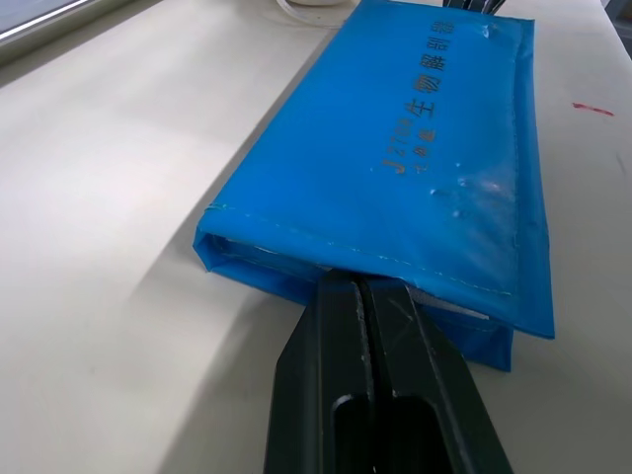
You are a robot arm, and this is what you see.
So is pixel (262, 186) further from the camera than 20 centimeters, would you say? Yes or no?
Answer: No
So is pixel (436, 161) further from the camera than 20 centimeters, would you say? Yes or no?
Answer: No
So is pixel (124, 259) further from the camera than 5 centimeters, would you say? Yes or no?
Answer: Yes
